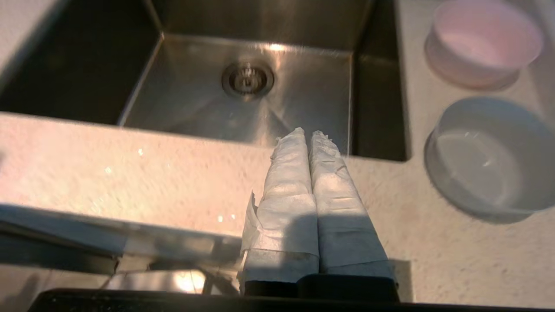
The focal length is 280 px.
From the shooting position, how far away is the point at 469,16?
359 millimetres

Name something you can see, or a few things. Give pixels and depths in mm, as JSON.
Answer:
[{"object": "grey-white bowl", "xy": [490, 158], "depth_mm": 301}, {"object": "pink bowl", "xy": [483, 41], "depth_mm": 374}]

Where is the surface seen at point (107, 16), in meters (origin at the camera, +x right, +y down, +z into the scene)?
(-0.328, -0.266, 0.523)

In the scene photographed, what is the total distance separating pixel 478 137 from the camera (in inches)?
12.12

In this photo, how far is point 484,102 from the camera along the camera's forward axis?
0.926 ft

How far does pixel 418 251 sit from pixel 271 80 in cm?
49.0

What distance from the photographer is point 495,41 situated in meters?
0.366

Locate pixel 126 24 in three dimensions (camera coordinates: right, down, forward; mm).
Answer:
(-321, -276, 579)

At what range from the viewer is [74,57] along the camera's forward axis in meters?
0.457

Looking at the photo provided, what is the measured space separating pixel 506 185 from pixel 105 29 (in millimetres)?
672

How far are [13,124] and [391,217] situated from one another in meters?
0.419

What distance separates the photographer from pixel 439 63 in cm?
34.6

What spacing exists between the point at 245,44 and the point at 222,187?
0.513m

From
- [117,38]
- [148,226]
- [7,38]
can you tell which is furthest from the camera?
[117,38]

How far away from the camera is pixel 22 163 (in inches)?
11.22

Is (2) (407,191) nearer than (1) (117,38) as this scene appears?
Yes

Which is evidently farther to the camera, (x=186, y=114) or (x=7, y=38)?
(x=186, y=114)

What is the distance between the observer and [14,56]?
0.359 meters
